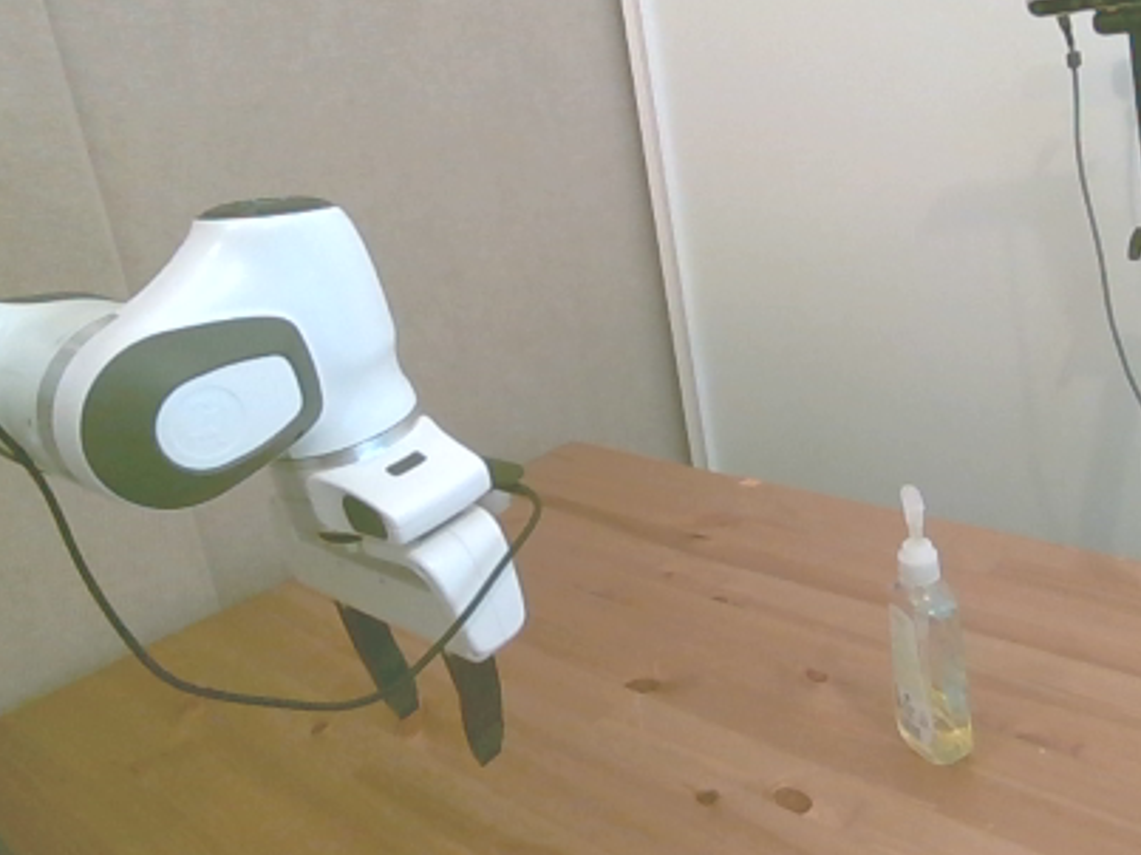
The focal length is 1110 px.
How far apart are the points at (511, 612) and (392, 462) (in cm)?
10.4
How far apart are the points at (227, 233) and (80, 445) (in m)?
0.120
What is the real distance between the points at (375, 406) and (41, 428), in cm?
15.3
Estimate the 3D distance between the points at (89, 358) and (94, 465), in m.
0.049
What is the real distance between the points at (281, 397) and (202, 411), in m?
0.038
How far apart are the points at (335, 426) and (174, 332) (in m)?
0.101
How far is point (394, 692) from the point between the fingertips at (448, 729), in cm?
4.5
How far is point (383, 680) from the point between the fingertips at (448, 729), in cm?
5.2
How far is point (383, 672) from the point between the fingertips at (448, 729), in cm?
5.5
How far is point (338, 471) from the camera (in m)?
0.593
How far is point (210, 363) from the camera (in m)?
0.511
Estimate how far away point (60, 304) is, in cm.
58.8
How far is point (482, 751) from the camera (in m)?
0.664
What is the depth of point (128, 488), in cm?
50.6
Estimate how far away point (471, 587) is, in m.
0.588
